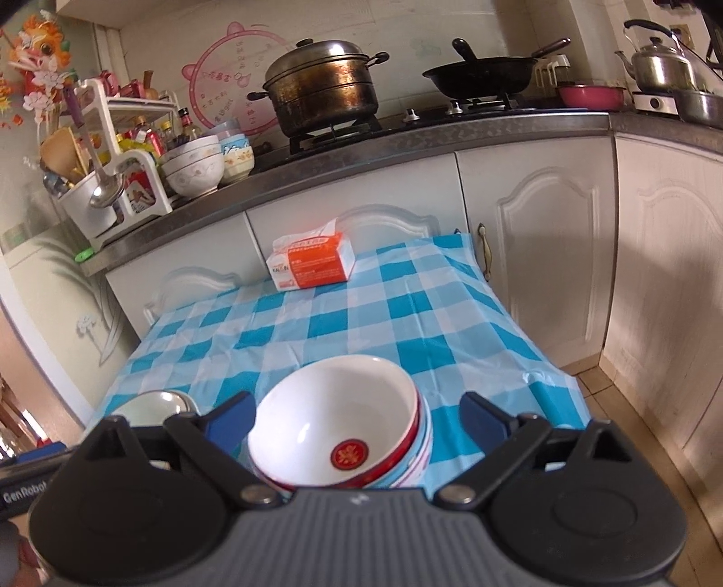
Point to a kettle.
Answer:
(655,59)

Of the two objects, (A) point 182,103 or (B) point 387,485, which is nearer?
(B) point 387,485

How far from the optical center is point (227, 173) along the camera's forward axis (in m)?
0.649

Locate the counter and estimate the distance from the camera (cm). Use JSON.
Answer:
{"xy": [453, 135], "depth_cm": 50.7}

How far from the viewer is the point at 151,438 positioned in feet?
0.242

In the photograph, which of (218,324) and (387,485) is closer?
(387,485)

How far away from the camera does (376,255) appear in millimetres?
599

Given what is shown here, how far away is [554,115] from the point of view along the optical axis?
1.597 feet

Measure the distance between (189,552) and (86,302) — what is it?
87.2cm

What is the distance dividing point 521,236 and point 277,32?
37.81 inches

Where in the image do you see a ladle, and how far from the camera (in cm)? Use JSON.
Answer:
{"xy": [105, 187], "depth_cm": 47.5}

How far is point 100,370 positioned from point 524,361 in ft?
2.828

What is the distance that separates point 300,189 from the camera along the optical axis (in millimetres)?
565

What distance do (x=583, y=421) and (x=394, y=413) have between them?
18.3 cm

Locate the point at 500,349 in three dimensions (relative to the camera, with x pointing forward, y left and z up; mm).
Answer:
(319, -143, -34)

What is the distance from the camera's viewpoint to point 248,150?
67.4 centimetres

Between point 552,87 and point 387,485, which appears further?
point 552,87

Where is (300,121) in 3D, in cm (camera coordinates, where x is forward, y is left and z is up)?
(64.6, 13.1, 42.9)

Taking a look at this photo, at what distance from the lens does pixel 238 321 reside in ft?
1.718

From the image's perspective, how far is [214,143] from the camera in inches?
21.30
